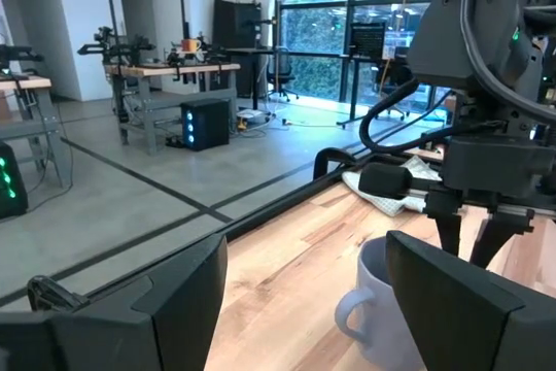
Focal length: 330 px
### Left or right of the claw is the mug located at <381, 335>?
right

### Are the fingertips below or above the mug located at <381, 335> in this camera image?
above

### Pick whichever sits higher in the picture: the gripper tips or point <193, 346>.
the gripper tips

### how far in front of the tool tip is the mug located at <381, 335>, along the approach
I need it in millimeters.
133 millimeters

